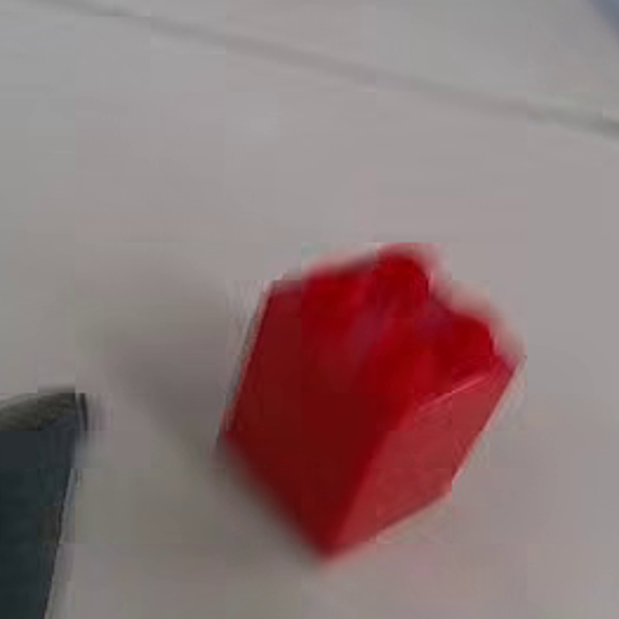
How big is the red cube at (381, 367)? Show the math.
Actual size ≈ 5.0 cm
Edge pixels: (257, 480), (453, 304)
Size in pixels = √((453 − 257)² + (480 − 304)²) = 263 px
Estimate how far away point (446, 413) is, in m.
0.158
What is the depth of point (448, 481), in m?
0.181
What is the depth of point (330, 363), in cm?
15.3
